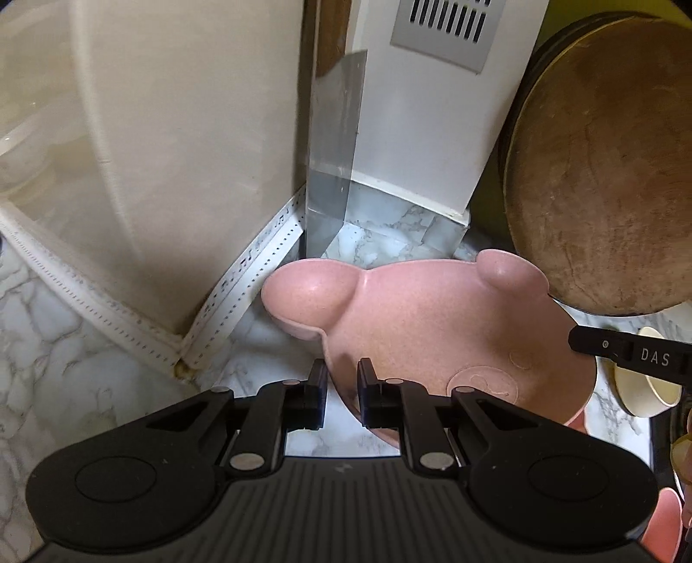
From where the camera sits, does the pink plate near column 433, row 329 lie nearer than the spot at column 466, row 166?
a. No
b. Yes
b
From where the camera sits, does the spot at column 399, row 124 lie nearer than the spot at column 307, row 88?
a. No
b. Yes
a
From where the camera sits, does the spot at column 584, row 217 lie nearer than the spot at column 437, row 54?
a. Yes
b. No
b
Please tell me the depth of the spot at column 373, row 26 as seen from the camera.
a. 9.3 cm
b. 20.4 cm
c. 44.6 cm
b
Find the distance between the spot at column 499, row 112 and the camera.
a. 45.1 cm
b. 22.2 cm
b
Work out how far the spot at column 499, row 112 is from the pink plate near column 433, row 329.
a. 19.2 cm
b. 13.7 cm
a
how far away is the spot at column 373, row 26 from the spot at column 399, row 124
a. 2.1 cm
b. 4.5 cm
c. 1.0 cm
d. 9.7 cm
d
